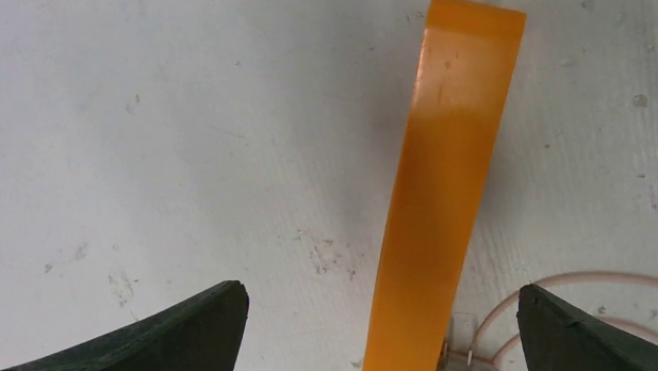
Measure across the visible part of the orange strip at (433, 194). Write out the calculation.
Real size: about 3.2 cm
Edges: (394, 185), (478, 206)
Size in the image = sqrt((478 - 394)^2 + (206 - 185)^2) = 87 px
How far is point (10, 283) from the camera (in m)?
0.307
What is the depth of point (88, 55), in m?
0.236
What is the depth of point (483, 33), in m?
0.146
